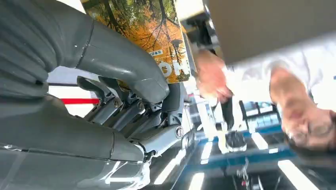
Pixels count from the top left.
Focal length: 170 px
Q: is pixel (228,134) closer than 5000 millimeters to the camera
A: Yes.
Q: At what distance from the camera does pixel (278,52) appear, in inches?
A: 8.9 inches.
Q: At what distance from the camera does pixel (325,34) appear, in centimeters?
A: 21.1 centimeters.
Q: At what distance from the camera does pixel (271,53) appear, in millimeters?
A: 228 millimeters.
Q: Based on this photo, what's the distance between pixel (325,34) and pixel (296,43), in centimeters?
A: 3.2 centimeters.
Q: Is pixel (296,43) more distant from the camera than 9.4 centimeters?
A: Yes.
